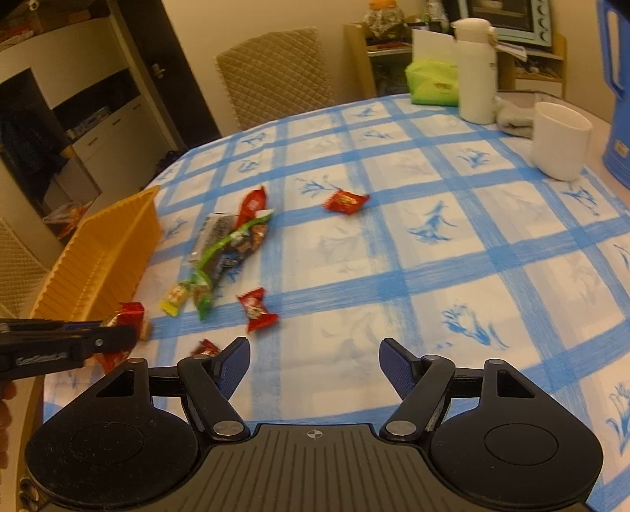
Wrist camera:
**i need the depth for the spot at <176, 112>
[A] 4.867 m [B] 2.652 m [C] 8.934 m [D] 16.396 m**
[B] 2.652 m

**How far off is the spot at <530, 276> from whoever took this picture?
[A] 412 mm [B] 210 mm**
[B] 210 mm

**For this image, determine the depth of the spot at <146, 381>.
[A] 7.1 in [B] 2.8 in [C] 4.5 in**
[B] 2.8 in

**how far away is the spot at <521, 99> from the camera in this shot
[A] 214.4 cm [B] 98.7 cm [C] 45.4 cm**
[C] 45.4 cm

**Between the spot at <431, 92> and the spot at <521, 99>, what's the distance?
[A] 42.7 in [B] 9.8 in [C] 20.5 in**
[B] 9.8 in

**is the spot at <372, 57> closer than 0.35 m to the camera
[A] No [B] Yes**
[A] No

